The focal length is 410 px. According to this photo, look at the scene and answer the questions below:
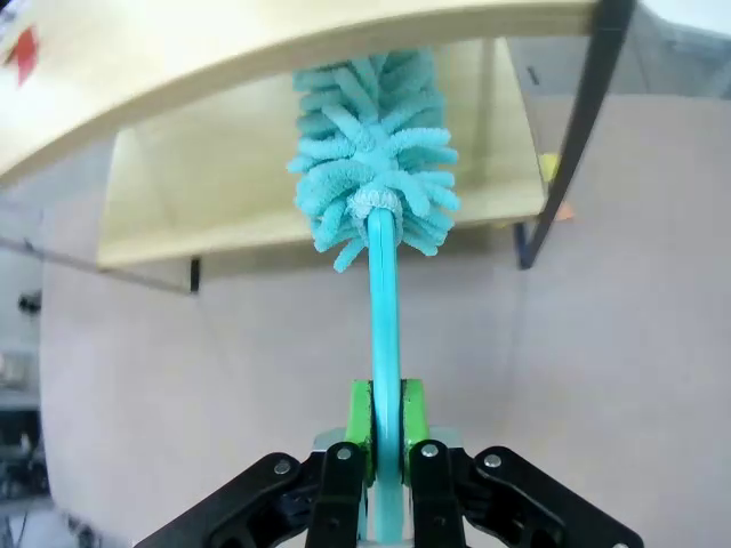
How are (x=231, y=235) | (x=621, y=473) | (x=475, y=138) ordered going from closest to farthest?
(x=475, y=138), (x=231, y=235), (x=621, y=473)

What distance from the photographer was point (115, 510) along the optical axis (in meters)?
0.492

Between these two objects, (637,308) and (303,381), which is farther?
(303,381)

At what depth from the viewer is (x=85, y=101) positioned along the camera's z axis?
0.399 ft

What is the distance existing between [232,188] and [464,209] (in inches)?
7.13

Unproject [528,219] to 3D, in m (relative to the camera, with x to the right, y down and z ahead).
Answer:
(0.110, -0.042, 0.257)

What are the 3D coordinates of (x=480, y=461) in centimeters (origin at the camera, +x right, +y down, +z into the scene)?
(3.1, 4.7, 9.9)

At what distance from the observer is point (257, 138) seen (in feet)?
1.038

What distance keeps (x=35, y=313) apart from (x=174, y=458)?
6.644ft

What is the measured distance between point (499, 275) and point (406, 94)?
0.292 meters

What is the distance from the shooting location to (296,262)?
1.532 ft

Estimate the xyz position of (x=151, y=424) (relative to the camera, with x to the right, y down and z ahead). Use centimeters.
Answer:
(-28.9, 19.3, 49.0)

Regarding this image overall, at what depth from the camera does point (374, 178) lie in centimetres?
14.0

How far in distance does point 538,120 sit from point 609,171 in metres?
0.099

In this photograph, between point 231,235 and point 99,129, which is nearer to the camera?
point 99,129

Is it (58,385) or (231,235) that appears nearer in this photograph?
(231,235)

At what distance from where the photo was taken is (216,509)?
83mm

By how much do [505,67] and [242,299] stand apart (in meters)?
0.374

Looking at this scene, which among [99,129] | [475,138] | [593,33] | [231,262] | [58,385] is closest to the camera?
[593,33]

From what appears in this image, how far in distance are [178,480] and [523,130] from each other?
55.3cm

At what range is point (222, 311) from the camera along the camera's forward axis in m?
0.484

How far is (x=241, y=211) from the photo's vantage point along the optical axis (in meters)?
0.308

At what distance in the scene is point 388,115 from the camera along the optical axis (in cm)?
14.3
